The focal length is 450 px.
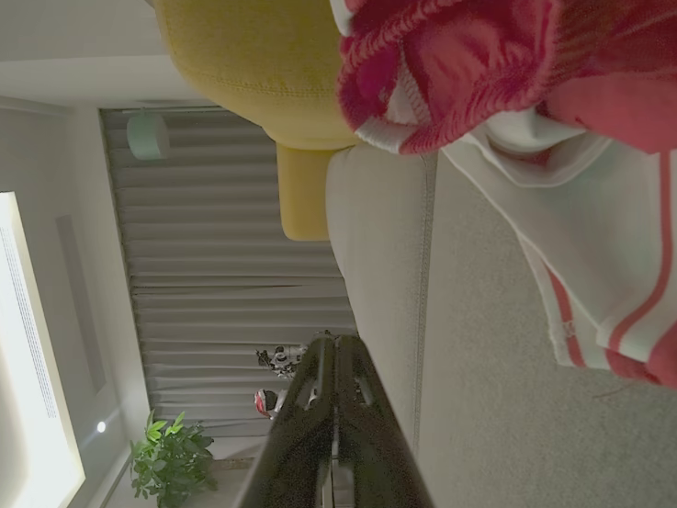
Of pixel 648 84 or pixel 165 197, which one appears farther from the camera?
pixel 165 197

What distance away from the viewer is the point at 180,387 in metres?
4.13

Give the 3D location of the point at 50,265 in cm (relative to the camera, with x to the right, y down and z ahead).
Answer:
(-211.2, 8.7, 327.1)

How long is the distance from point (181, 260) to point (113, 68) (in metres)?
2.16

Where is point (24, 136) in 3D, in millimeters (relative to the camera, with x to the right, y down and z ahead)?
(-2137, -797, 3128)

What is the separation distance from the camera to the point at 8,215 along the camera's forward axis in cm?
277.3

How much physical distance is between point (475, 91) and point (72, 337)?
4.00m

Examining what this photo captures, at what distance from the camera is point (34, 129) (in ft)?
10.63

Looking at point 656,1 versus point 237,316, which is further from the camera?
point 237,316

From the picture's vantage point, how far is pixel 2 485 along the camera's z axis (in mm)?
2472

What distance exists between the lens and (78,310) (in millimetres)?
3576

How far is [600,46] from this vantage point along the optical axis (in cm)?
11.1

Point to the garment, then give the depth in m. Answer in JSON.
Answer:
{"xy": [616, 131], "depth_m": 0.134}

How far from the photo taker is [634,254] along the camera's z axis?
5.62 inches

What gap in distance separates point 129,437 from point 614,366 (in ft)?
15.88

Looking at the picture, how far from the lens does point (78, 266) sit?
143.69 inches

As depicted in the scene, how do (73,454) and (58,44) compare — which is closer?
(58,44)

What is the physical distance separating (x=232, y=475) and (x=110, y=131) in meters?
2.95
